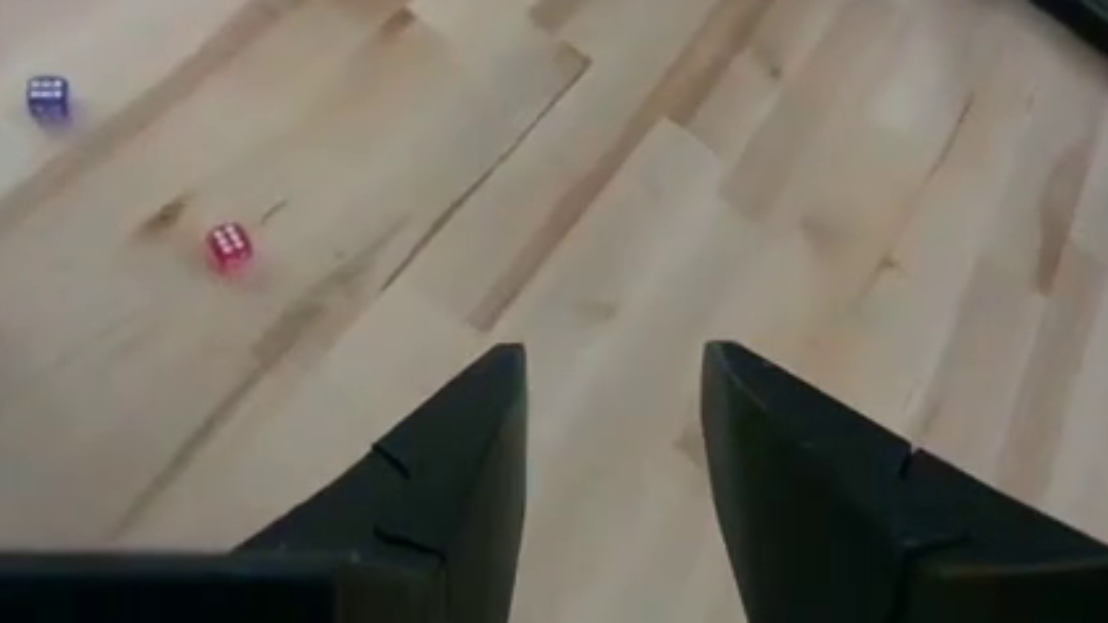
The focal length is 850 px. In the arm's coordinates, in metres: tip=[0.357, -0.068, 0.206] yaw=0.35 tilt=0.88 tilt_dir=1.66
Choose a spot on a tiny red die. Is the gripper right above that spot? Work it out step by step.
Tiny red die: at (231, 252)
Spot straight below the gripper: (388, 563)
Error right in the picture ≈ -0.070 m
Error up in the picture ≈ 0.112 m
Picture right, in the arm's axes = (cos(yaw), sin(yaw)) = (cos(0.35), sin(0.35)) = (0.939, 0.343)
Picture up, in the arm's axes = (-sin(yaw), cos(yaw)) = (-0.343, 0.939)
Move = error right × picture right + error up × picture up = -0.070 × (0.939, 0.343) + 0.112 × (-0.343, 0.939) = (-0.104, 0.081) m
New position = tip + move = (0.357, -0.068) + (-0.104, 0.081) = (0.253, 0.013) m
Length of the move = √((-0.104)² + 0.081²) = 0.132 m
Lined up (within 0.02 m)? 0.132 ≥ 0.02, so no
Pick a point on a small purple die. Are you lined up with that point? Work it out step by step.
Small purple die: at (51, 87)
Spot straight below the gripper: (388, 563)
Error right in the picture ≈ -0.147 m
Error up in the picture ≈ 0.169 m
Picture right, in the arm's axes = (cos(yaw), sin(yaw)) = (cos(0.35), sin(0.35)) = (0.939, 0.343)
Picture up, in the arm's axes = (-sin(yaw), cos(yaw)) = (-0.343, 0.939)
Move = error right × picture right + error up × picture up = -0.147 × (0.939, 0.343) + 0.169 × (-0.343, 0.939) = (-0.196, 0.108) m
New position = tip + move = (0.357, -0.068) + (-0.196, 0.108) = (0.161, 0.040) m
Length of the move = √((-0.196)² + 0.108²) = 0.224 m
Lined up (within 0.02 m)? 0.224 ≥ 0.02, so no
